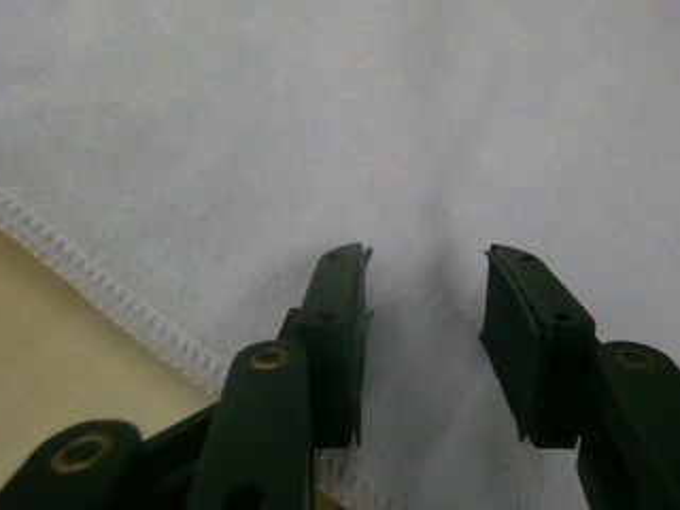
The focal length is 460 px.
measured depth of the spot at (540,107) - 18cm
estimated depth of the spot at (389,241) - 14cm
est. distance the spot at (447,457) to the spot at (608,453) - 5cm
